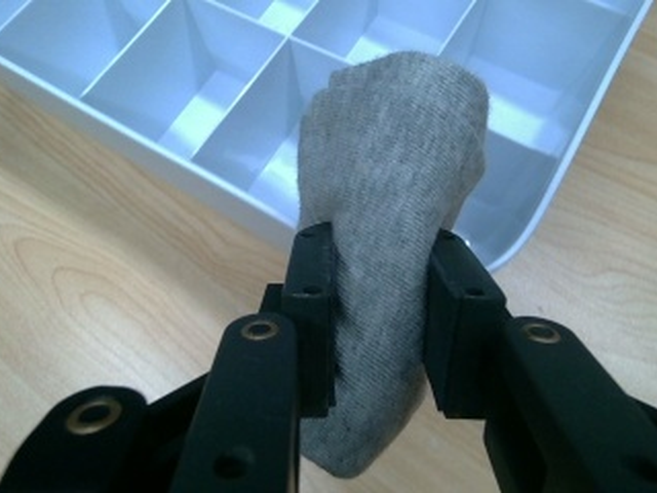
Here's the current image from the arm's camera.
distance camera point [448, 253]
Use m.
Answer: 0.087
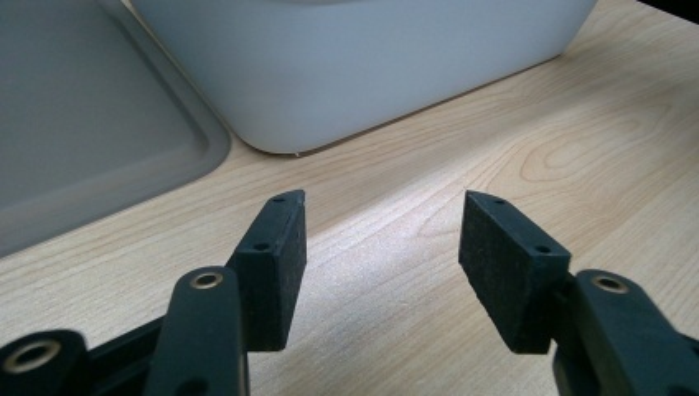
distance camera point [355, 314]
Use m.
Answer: 0.131
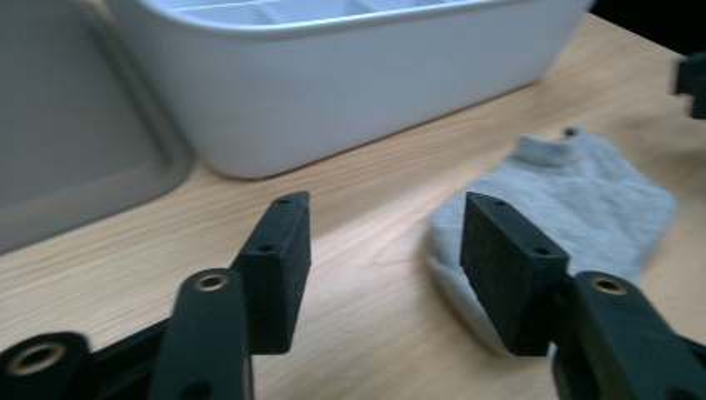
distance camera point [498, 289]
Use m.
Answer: 0.082
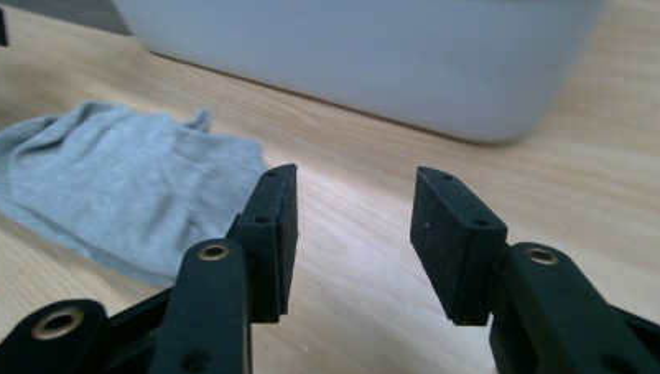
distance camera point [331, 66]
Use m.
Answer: 0.186
